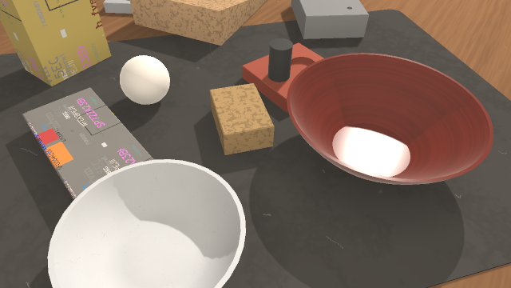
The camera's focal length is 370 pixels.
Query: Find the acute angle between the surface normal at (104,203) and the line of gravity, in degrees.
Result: 56°.
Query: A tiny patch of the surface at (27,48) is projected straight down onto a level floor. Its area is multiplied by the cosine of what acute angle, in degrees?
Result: 90°.
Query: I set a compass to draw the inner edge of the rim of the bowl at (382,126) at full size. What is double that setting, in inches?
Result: 5 inches.
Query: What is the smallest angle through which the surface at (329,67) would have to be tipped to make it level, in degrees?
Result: 57°.
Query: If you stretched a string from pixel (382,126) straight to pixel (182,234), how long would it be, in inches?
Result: 7 inches.
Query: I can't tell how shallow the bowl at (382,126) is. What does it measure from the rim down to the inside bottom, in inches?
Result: 2 inches.
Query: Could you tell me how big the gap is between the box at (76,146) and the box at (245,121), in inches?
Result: 2 inches.
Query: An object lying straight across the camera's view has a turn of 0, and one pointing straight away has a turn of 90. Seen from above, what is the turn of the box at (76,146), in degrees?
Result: 50°.
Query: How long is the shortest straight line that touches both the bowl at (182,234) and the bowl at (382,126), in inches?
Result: 2 inches.
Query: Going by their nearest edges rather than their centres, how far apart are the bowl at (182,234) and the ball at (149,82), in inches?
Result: 3 inches.
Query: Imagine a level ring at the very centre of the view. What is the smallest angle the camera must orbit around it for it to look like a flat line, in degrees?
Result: 45°.
